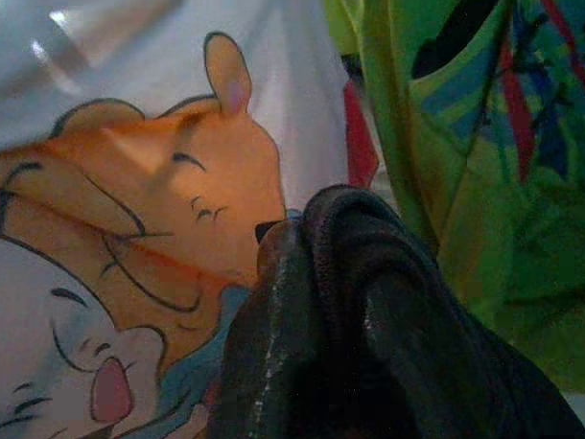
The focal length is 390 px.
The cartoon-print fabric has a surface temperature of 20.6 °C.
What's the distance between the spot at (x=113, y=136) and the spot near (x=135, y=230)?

around 0.040m

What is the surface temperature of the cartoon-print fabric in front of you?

Its surface temperature is 20.6 °C.

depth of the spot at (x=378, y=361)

around 0.057m

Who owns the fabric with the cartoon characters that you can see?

Can't tell from the photo.

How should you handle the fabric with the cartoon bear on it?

Grip it gently, without snagging it.

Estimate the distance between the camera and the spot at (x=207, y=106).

around 0.196m

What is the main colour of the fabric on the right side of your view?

The fabric on the right is mostly green.

